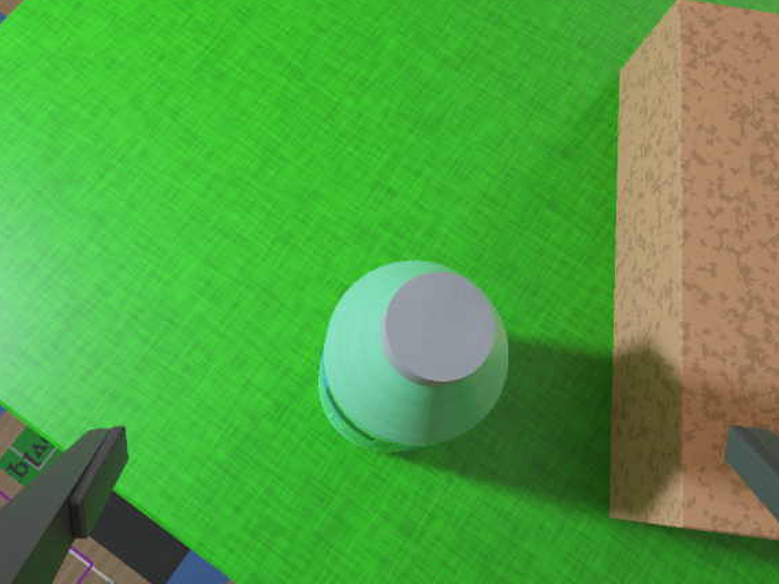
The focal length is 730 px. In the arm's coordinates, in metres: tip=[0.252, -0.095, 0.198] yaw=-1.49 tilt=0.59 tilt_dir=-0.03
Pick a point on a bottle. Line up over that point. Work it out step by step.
Bottle: at (412, 357)
Where the gripper would land: (341, 462)
Offset right in the picture ≈ 0.011 m
Offset up in the picture ≈ 0.025 m
Picture right, in the arm's axes = (cos(yaw), sin(yaw)) = (cos(-1.49), sin(-1.49)) = (0.081, -0.997)
Picture up, in the arm's axes = (-sin(yaw), cos(yaw)) = (0.997, 0.081)
Move = offset right × picture right + offset up × picture up = 0.011 × (0.081, -0.997) + 0.025 × (0.997, 0.081) = (0.026, -0.009) m
New position = tip + move = (0.252, -0.095) + (0.026, -0.009) = (0.278, -0.104) m
Length of the move = √(0.026² + (-0.009)²) = 0.028 m
Lined up before the move (within 0.02 m)? 0.028 ≥ 0.02, so no
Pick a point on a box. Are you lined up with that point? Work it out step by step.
Box: at (774, 263)
Where the gripper would land: (341, 462)
Offset right in the picture ≈ 0.164 m
Offset up in the picture ≈ 0.074 m
Picture right, in the arm's axes = (cos(yaw), sin(yaw)) = (cos(-1.49), sin(-1.49)) = (0.081, -0.997)
Picture up, in the arm's axes = (-sin(yaw), cos(yaw)) = (0.997, 0.081)
Move = offset right × picture right + offset up × picture up = 0.164 × (0.081, -0.997) + 0.074 × (0.997, 0.081) = (0.087, -0.158) m
New position = tip + move = (0.252, -0.095) + (0.087, -0.158) = (0.339, -0.253) m
Length of the move = √(0.087² + (-0.158)²) = 0.180 m
Lined up (within 0.02 m)? 0.180 ≥ 0.02, so no
